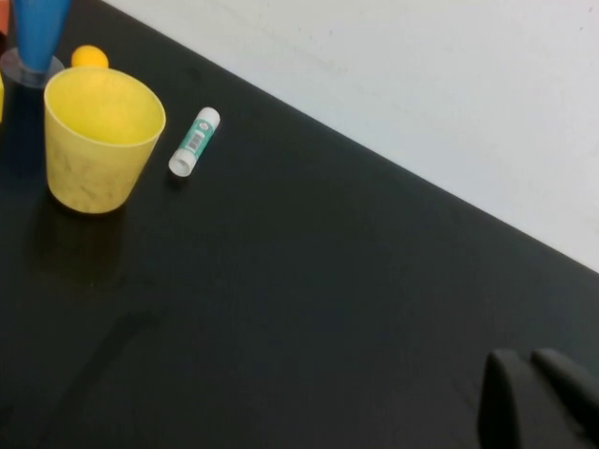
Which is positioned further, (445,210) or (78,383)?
(445,210)

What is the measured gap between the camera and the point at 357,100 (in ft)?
2.10

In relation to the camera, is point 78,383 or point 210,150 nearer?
point 78,383

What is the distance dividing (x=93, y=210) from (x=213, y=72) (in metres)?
0.26

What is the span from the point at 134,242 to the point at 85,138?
0.318 feet

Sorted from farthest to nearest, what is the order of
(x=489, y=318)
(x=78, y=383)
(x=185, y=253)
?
(x=489, y=318)
(x=185, y=253)
(x=78, y=383)

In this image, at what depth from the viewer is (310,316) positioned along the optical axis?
0.47 metres

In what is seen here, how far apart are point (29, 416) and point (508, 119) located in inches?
20.72

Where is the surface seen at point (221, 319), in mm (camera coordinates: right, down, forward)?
(-58, 70, 425)

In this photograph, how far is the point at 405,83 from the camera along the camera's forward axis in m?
0.62

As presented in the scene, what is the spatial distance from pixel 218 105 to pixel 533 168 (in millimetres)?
356

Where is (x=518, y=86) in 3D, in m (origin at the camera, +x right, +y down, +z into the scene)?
(0.223, -0.141, 0.596)

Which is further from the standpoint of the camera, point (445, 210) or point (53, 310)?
point (445, 210)

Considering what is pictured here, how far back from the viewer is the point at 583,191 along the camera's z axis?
65.9cm

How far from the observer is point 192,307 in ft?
1.38

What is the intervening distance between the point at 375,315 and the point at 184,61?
1.103ft

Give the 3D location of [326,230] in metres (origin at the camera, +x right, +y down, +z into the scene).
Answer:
(0.026, 0.006, 0.542)

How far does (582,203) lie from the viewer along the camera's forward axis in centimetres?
66.8

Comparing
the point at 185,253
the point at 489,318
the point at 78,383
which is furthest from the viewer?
the point at 489,318

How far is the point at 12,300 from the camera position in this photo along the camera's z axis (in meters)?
0.36

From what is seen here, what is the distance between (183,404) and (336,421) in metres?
0.11

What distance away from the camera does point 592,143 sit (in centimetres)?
61.9

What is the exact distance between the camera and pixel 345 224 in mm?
560
